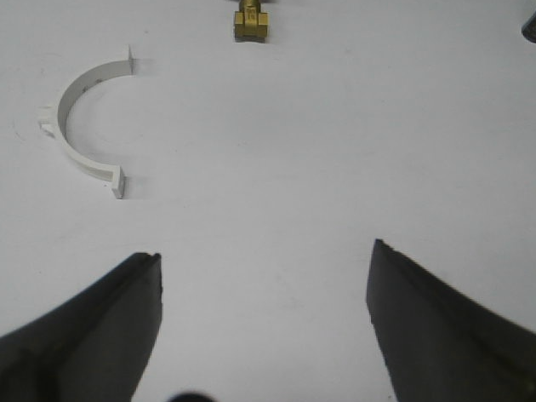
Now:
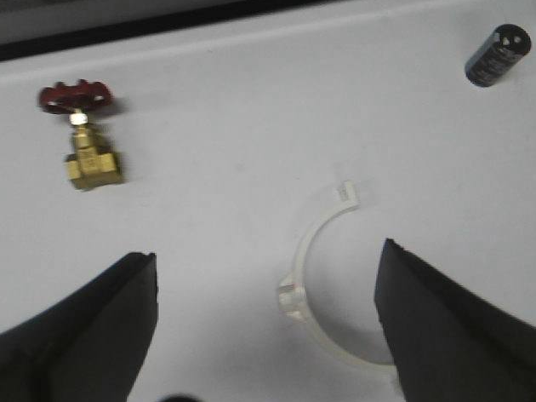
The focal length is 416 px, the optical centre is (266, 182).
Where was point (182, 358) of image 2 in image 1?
[292, 156]
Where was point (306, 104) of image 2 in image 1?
[402, 25]
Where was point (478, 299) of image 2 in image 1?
on the gripper
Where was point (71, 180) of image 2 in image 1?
[235, 25]
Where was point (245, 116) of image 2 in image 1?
[356, 23]
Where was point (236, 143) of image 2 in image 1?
[348, 37]
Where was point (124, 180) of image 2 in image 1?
[265, 42]
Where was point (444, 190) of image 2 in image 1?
[499, 97]
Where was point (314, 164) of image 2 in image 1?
[403, 62]
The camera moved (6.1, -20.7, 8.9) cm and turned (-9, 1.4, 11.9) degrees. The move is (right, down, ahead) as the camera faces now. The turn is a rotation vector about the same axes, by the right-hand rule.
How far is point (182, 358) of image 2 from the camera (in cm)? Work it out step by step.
Same point in image 1: (292, 156)
Lens distortion: small
With the camera's turn undone = (292, 156) rotated by (9, -1.4, -11.9) degrees = (269, 86)
Shift in y = 86 - 358 = -272 px
Pixels from centre = 86 - 182 = -96 px
Depth = (focal length * move down - pixels from centre * move ahead) / shift = (416 * (-20.7) - (-96) * 8.9) / (-272) = (-8611.2 - (-854.4)) / (-272) = -7756.8 / (-272) = 28.5 cm
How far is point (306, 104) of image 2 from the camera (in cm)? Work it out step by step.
Same point in image 1: (402, 25)
Lens distortion: small
With the camera's turn undone = (402, 25) rotated by (9, -1.4, -11.9) degrees = (357, -80)
Shift in y = -80 - 104 = -184 px
Pixels from centre = -80 - 182 = -262 px
Depth = (focal length * move down - pixels from centre * move ahead) / shift = (416 * (-20.7) - (-262) * 8.9) / (-184) = (-8611.2 - (-2331.8)) / (-184) = -6279.4 / (-184) = 34.1 cm
